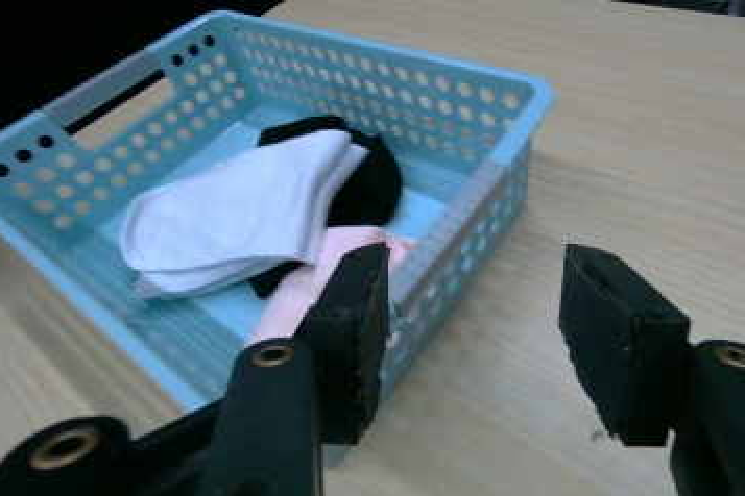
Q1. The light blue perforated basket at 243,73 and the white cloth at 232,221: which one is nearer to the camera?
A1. the white cloth

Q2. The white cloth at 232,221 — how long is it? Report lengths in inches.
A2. about 5.6 inches

